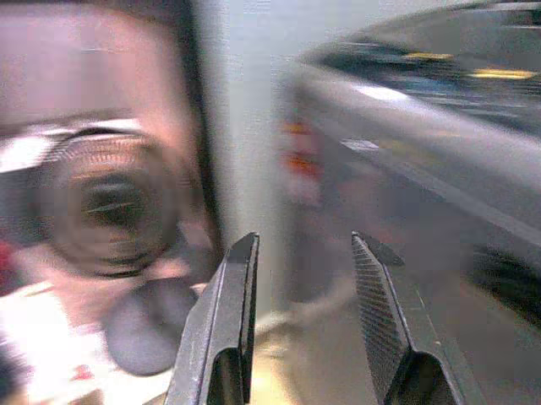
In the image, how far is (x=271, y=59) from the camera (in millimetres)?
545

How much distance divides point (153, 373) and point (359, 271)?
947 millimetres

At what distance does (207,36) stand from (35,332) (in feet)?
2.624

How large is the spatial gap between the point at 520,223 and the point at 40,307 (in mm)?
1003

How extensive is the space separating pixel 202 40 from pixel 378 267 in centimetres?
51.3

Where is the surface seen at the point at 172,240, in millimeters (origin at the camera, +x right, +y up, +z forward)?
(-228, -95, 797)

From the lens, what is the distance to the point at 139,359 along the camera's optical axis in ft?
2.969

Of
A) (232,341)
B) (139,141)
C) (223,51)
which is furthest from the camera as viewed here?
(139,141)

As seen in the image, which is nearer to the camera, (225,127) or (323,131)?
(323,131)

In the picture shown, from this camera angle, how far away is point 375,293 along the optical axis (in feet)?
0.278

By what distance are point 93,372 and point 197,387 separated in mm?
901

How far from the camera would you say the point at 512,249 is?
0.812 ft

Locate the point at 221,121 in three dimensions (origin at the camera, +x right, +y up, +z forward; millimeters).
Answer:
(-80, 128, 569)

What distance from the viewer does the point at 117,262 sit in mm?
784

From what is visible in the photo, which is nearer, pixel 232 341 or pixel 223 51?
pixel 232 341

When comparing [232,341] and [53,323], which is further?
[53,323]

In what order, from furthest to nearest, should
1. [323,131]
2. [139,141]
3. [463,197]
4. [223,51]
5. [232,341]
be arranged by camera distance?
[139,141] > [223,51] > [323,131] > [463,197] > [232,341]

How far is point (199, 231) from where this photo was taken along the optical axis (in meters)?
0.824

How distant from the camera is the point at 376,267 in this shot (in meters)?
0.088

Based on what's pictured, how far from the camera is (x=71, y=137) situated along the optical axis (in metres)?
0.714

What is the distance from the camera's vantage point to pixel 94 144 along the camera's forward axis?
0.724 metres

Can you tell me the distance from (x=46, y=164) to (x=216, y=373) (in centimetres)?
79.7

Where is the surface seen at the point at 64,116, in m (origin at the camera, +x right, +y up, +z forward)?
(-0.438, 0.176, 0.727)
